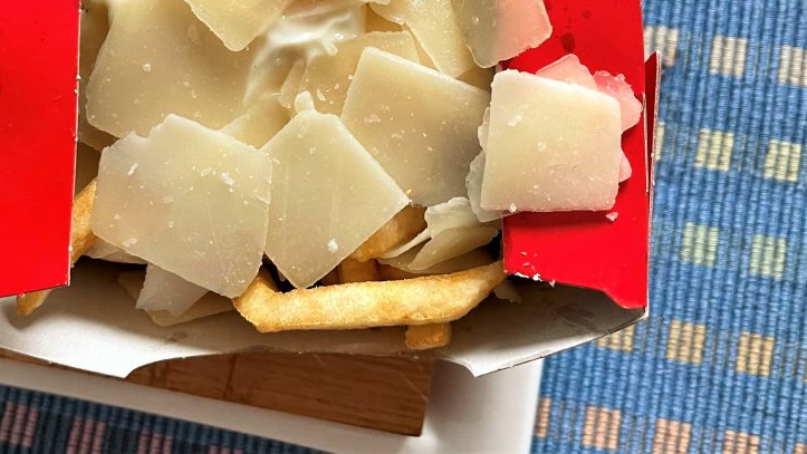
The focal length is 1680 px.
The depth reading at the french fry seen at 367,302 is 32 cm.
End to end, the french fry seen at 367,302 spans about 5 cm.
